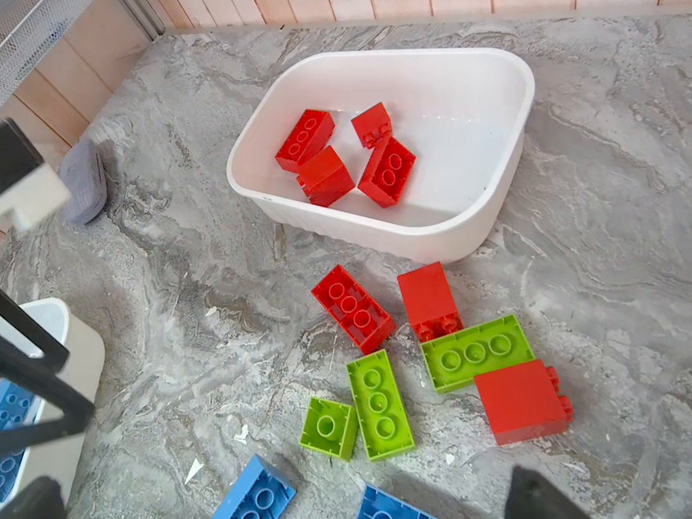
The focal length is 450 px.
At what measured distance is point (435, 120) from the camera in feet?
1.41

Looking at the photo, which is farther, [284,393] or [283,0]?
[283,0]

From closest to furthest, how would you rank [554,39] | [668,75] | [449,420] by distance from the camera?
1. [449,420]
2. [668,75]
3. [554,39]

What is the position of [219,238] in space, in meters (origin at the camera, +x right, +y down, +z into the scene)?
(-0.140, -0.021, 0.468)

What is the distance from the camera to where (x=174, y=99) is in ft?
2.12

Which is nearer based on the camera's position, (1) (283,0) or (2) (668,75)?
(2) (668,75)

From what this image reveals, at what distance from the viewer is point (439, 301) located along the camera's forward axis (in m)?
0.32

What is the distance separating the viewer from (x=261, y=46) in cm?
62.3

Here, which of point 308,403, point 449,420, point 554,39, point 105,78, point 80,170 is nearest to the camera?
point 449,420

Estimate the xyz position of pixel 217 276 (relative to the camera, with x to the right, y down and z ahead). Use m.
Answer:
(-0.133, 0.016, 0.440)

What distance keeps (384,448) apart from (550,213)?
0.652 feet

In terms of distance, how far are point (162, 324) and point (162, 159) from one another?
246 millimetres

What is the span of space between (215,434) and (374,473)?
0.438ft

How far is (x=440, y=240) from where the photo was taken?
1.031 feet

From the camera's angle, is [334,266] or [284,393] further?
[334,266]

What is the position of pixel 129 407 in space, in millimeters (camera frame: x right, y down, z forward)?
(-206, 130, 402)

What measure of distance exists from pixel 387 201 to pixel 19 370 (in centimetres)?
29.0

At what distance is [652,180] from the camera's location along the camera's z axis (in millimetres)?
342

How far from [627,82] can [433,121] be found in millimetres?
146

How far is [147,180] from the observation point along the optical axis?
1.863 ft

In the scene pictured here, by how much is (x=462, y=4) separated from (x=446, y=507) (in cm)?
47.3

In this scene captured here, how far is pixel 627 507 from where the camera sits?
0.868 feet

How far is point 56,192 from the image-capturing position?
202 millimetres
